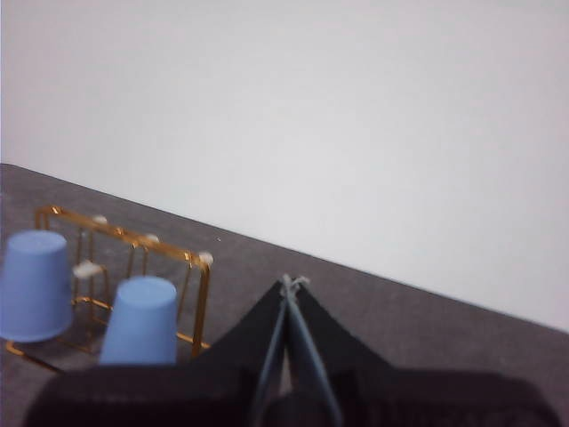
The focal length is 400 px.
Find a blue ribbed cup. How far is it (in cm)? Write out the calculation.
Location: (36, 311)
Edge pixels: (36, 230), (36, 341)
Size in the image = 341 − 230 = 111 px
Real size ≈ 12.4 cm
Depth = focal length × real size ÷ size in the image = 400 × 12.4 ÷ 111 = 44.7 cm
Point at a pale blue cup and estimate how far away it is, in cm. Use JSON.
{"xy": [140, 331], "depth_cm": 39.1}
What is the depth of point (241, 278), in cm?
73.2
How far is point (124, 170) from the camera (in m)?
0.93
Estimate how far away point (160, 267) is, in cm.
71.8
